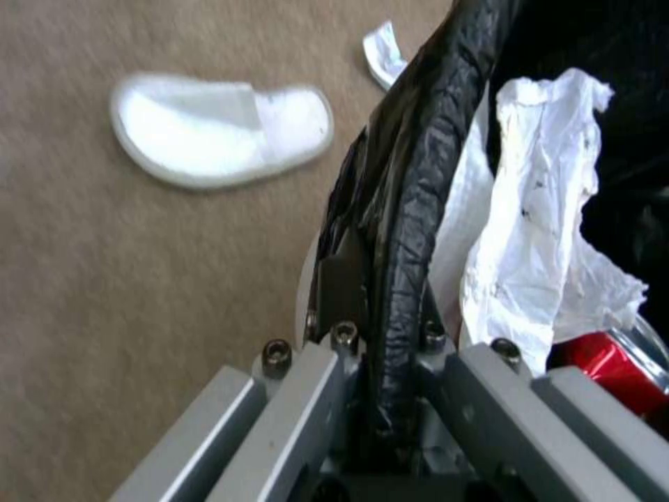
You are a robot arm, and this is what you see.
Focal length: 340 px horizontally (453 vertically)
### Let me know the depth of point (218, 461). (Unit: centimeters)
~6.9 centimeters

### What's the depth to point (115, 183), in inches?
~13.1 inches

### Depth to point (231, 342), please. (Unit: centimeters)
~34.8 centimeters

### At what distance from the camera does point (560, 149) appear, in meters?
~0.116 meters

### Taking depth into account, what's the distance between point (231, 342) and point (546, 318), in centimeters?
~29.3 centimeters

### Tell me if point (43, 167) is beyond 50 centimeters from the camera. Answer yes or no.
no

